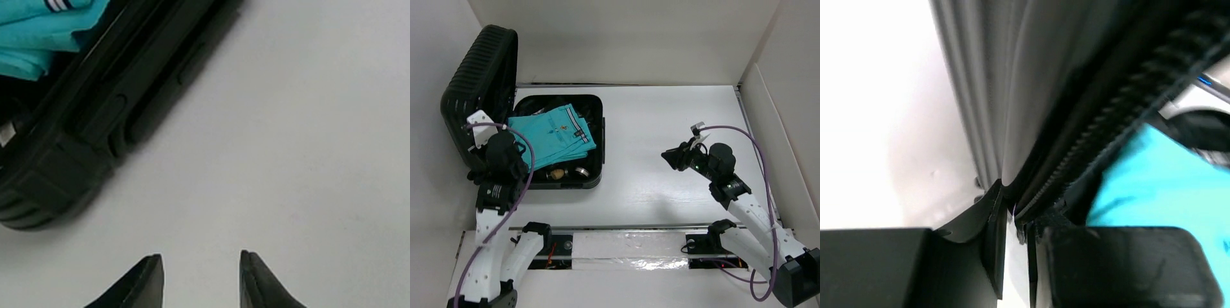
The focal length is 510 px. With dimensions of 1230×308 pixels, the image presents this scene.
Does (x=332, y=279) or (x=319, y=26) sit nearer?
(x=332, y=279)

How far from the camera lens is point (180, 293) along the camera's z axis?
1.194ft

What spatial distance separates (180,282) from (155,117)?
5.64 inches

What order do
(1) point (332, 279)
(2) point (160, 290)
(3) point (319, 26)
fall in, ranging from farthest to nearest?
(3) point (319, 26) > (1) point (332, 279) > (2) point (160, 290)

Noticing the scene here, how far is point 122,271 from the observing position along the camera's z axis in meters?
0.393

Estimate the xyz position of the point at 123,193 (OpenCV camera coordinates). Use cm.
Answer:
(-6.8, 3.4, 43.1)

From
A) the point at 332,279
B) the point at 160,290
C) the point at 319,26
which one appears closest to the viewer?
the point at 160,290

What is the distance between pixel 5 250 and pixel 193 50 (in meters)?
0.240

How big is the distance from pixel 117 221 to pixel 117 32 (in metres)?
0.150

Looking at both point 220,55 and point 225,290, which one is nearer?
point 225,290

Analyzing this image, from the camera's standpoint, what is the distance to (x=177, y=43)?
41.3 cm

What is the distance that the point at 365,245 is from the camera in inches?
12.92

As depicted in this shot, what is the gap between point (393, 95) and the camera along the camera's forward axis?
1.231 feet

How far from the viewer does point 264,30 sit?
1.505 feet

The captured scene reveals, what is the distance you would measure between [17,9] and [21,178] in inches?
5.19

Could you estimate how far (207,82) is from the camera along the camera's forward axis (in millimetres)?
455

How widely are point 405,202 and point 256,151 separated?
0.118 m

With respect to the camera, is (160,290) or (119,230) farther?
(119,230)

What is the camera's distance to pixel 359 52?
0.407 metres

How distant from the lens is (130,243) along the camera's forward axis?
1.321 feet

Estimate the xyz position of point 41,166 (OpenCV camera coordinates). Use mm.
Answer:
(-116, 9, 365)

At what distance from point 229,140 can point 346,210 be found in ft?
0.374

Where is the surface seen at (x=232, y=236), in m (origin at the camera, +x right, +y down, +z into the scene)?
(0.020, 0.060, 0.370)
